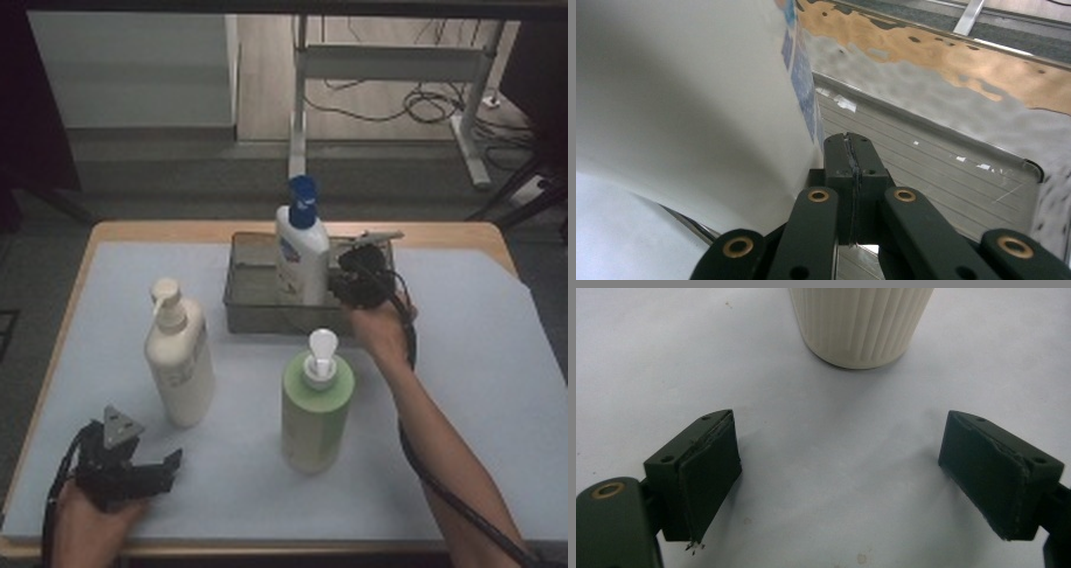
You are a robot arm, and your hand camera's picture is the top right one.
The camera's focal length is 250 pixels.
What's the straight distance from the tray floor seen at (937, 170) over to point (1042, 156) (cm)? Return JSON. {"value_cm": 6.5}
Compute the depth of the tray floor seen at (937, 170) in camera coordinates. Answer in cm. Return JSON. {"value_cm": 17.7}
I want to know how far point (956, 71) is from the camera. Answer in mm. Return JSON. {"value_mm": 155}
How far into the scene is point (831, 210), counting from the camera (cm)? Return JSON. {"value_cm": 6.5}
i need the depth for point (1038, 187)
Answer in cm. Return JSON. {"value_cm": 16.4}
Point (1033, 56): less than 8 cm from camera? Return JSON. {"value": false}
